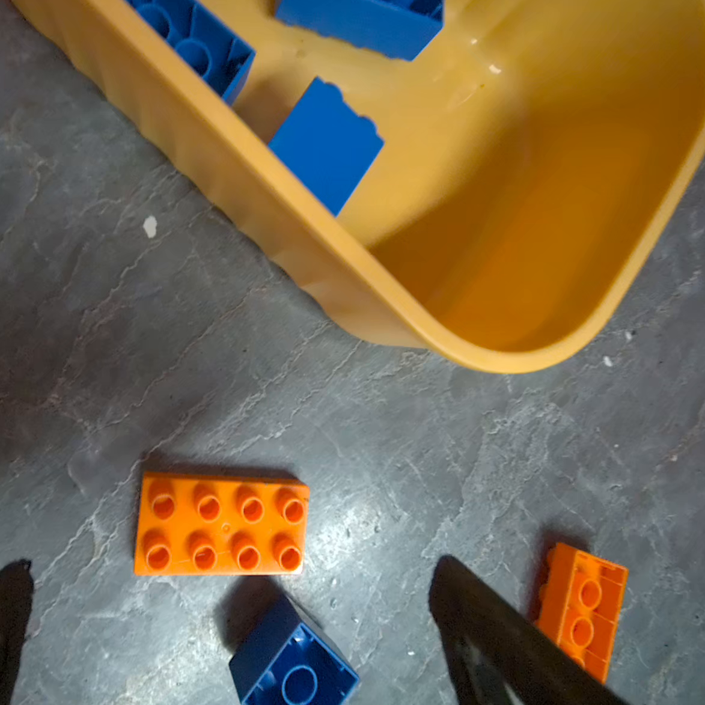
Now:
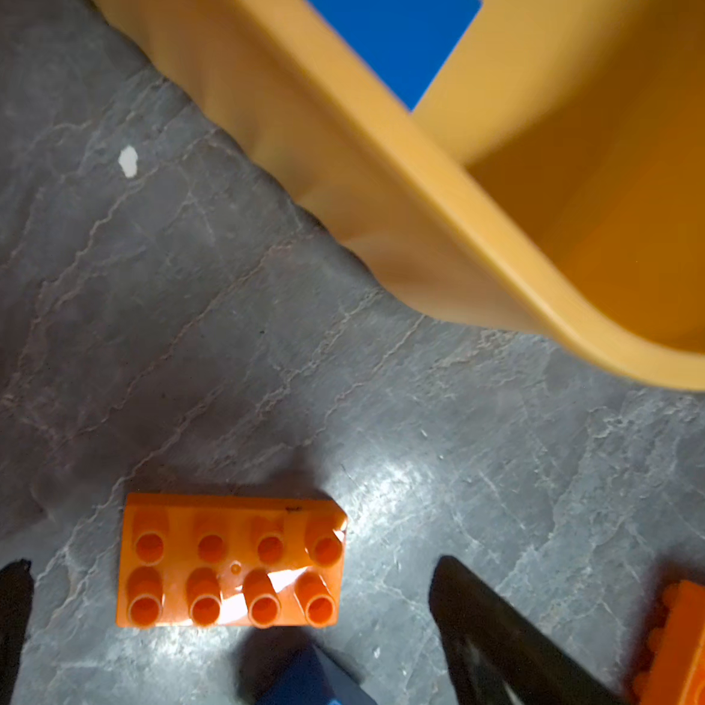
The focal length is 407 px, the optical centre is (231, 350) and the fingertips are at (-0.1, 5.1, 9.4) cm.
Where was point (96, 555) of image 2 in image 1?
[116, 522]
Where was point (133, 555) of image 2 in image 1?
[149, 514]
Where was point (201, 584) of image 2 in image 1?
[200, 539]
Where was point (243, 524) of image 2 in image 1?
[232, 492]
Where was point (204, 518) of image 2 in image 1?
[203, 487]
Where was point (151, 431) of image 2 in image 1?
[162, 424]
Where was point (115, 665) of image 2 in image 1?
[128, 616]
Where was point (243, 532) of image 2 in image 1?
[232, 498]
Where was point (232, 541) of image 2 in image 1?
[223, 505]
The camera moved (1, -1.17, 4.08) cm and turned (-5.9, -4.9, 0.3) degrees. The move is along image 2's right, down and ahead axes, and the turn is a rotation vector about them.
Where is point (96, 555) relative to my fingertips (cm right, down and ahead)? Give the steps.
Match in image 1: (116, 522)
Lens distortion: small
Without the rotation = (116, 522) rotated by (5.9, 4.9, -0.3) degrees = (157, 472)
Parallax in y = 472 − 555 = -83 px
Pixels from centre = 472 − 350 = 122 px
Depth = (focal length × move down − pixels from centre × move ahead) ÷ parallax = (407 × (-1.17) − 122 × 4.08) ÷ (-83) = (-476.19 − 497.76) ÷ (-83) = -973.95 ÷ (-83) = 11.7 cm
Right of the camera ≈ -3.9 cm
Down from the camera ≈ 5.5 cm
Offset = (right, down, depth) − fingertips = (-3.9, 5.5, 11.7) − (-0.1, 5.1, 9.4) = (-3.8, 0.4, 2.3) cm
Would the fingertips close on that exact spot? no
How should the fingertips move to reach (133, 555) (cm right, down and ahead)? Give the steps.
Match in image 1: (149, 514)
Lens distortion: small
Without the rotation = (149, 514) rotated by (5.9, 4.9, -0.3) degrees = (188, 466)
Parallax in y = 466 − 555 = -89 px
Pixels from centre = 466 − 350 = 116 px
Depth = (focal length × move down − pixels from centre × move ahead) ÷ parallax = (407 × (-1.17) − 116 × 4.08) ÷ (-89) = (-476.19 − 473.28) ÷ (-89) = -949.47 ÷ (-89) = 10.7 cm
Right of the camera ≈ -2.6 cm
Down from the camera ≈ 5.0 cm
Offset = (right, down, depth) − fingertips = (-2.6, 5.0, 10.7) − (-0.1, 5.1, 9.4) = (-2.5, -0.1, 1.3) cm
Would the fingertips close on that exact spot? maybe
